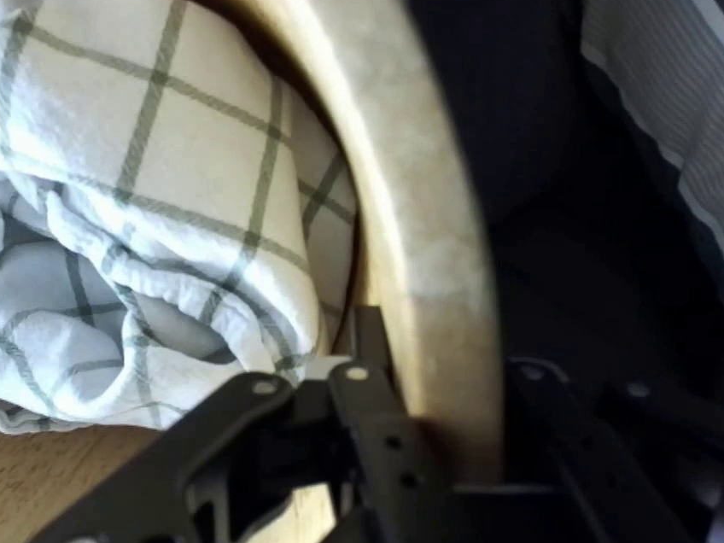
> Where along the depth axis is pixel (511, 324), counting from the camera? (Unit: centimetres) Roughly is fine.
That's 48cm.
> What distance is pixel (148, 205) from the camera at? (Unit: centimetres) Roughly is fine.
16cm or so.
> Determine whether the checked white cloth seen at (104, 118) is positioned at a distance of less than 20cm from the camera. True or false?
True
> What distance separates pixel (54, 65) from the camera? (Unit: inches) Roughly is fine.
That's 6in.
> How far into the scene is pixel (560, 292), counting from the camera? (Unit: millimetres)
That's 529mm.
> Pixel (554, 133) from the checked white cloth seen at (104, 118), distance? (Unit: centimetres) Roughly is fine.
About 46cm.
